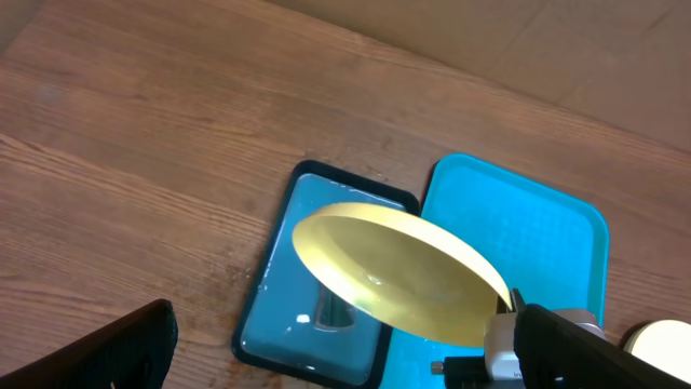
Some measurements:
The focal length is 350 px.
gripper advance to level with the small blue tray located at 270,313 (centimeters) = 27
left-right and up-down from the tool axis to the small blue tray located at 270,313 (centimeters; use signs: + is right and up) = [-10, -27]
